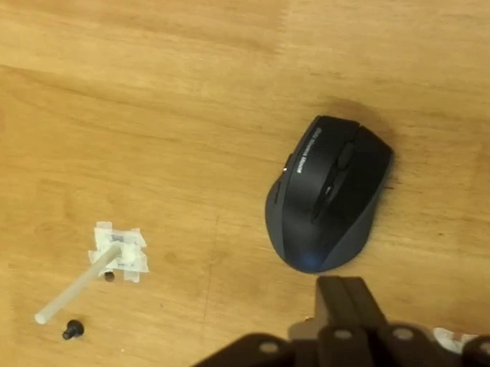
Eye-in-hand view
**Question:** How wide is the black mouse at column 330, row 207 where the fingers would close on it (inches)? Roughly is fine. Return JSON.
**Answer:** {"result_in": 3}

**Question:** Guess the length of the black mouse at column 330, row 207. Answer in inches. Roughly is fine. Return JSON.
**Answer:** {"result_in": 4}

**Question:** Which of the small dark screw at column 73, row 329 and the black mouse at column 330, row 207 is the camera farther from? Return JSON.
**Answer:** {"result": "small dark screw"}

